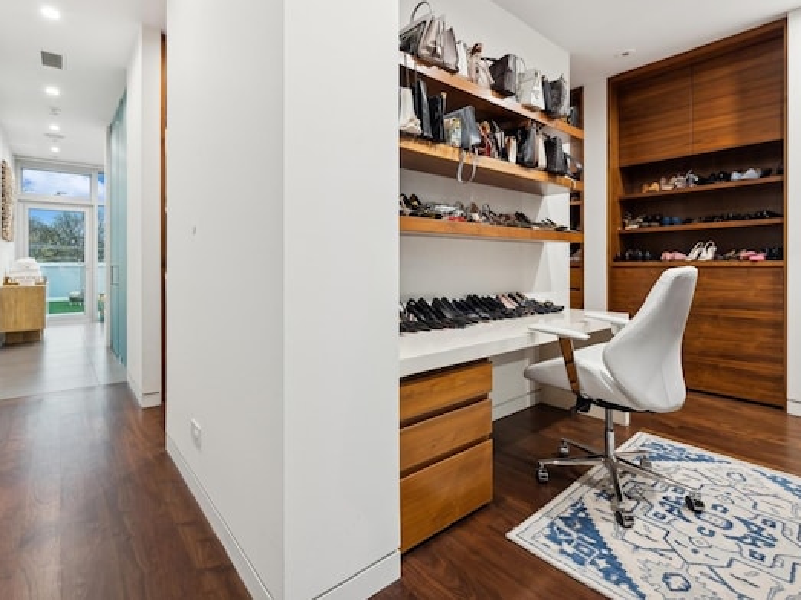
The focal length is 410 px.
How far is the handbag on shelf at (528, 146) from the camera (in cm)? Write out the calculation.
Opposite edges: (528, 125), (528, 168)
Physical size ≈ 28.1 cm
Apparent size = 168 − 125 = 43 px
Distance from the camera = focal length × physical size / apparent size = 410 × 28.1 / 43 = 267.9 cm
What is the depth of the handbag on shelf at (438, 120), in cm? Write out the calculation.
Opposite edges: (437, 93), (437, 142)
Physical size ≈ 25.7 cm
Apparent size = 142 − 93 = 49 px
Distance from the camera = focal length × physical size / apparent size = 410 × 25.7 / 49 = 215.0 cm
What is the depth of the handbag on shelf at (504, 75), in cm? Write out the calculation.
Opposite edges: (506, 54), (506, 97)
Physical size ≈ 27.4 cm
Apparent size = 97 − 54 = 43 px
Distance from the camera = focal length × physical size / apparent size = 410 × 27.4 / 43 = 261.3 cm
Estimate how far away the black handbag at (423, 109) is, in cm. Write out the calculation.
Opposite edges: (417, 79), (427, 138)
Physical size ≈ 31.3 cm
Apparent size = √((427 − 417)² + (138 − 79)²) = 60 px
Distance from the camera = focal length × physical size / apparent size = 410 × 31.3 / 60 = 213.9 cm
